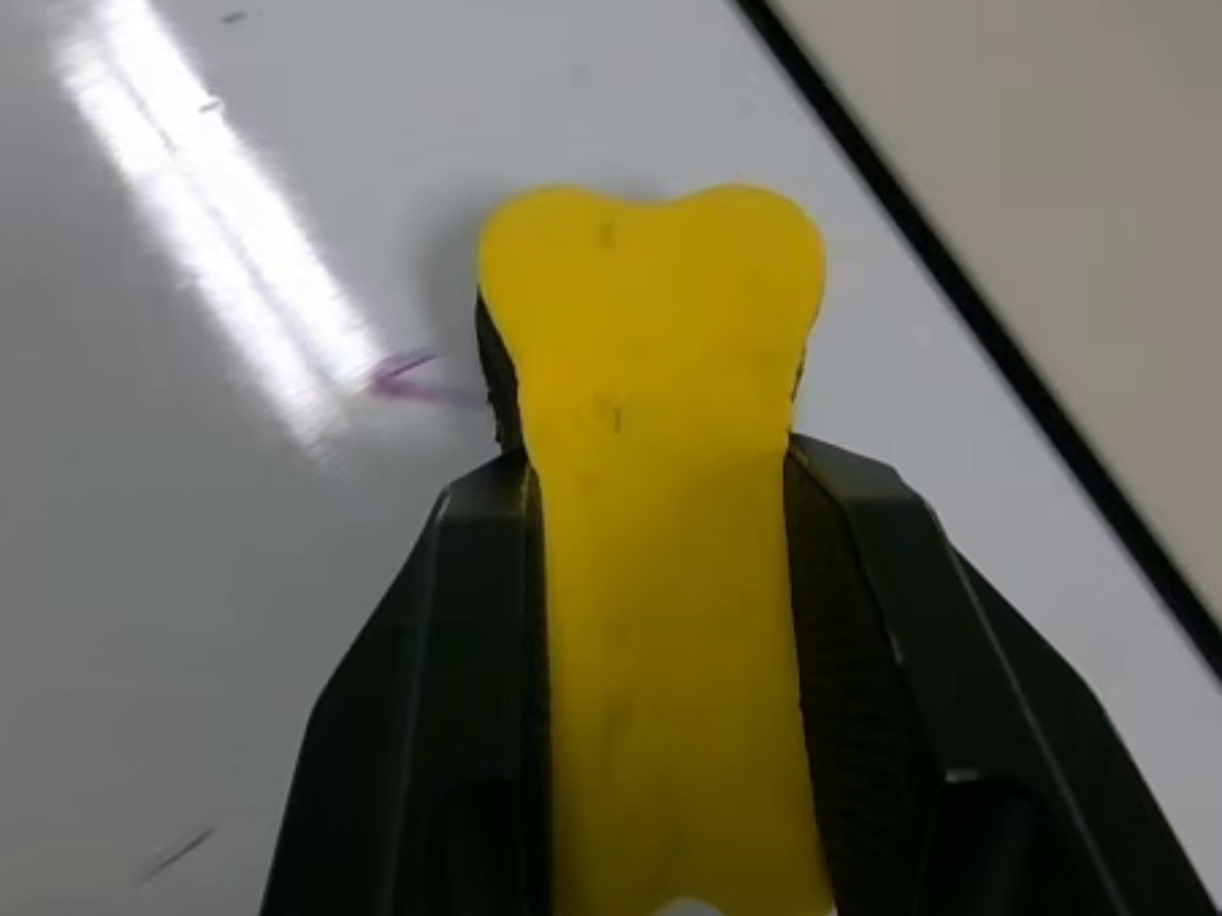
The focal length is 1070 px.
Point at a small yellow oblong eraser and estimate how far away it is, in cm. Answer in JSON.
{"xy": [654, 554], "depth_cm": 8.6}
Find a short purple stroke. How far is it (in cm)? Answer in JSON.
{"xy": [407, 369], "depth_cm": 10.7}
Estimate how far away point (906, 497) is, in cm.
8.1
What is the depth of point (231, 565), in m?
0.100
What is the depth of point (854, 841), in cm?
7.4
